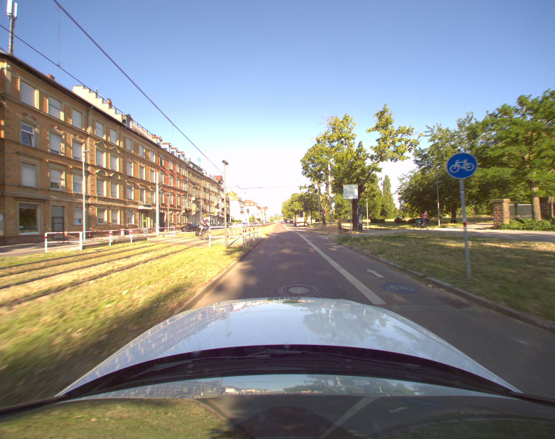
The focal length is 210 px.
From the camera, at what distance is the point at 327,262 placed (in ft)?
24.9

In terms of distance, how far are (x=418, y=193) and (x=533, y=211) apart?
10630 mm

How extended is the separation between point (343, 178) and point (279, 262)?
16.3 m

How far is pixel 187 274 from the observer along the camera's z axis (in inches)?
205

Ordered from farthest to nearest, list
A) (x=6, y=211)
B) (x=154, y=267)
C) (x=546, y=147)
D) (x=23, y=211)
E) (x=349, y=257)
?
(x=23, y=211), (x=6, y=211), (x=546, y=147), (x=349, y=257), (x=154, y=267)

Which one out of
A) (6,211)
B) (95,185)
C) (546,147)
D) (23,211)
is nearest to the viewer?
(546,147)

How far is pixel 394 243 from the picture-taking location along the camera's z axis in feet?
36.7

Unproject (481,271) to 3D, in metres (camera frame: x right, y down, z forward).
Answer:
(4.97, 1.31, 5.16)

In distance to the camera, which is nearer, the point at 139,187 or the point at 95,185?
the point at 95,185

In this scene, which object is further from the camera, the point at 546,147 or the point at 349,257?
the point at 546,147

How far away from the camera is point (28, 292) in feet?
14.0

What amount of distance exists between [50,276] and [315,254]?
8.74m

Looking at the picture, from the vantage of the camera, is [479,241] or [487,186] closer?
[479,241]

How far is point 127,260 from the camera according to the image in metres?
8.05

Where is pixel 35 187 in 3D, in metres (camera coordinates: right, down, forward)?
(-23.38, -2.88, 19.72)

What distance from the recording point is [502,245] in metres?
8.78

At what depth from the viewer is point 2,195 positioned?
1721 cm

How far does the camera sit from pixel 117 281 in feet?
15.9

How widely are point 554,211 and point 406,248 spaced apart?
1945 centimetres

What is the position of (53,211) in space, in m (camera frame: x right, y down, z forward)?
(-23.41, -0.68, 21.36)

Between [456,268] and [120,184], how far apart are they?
122ft

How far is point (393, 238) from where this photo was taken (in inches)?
503

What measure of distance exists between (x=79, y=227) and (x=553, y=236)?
1525 inches
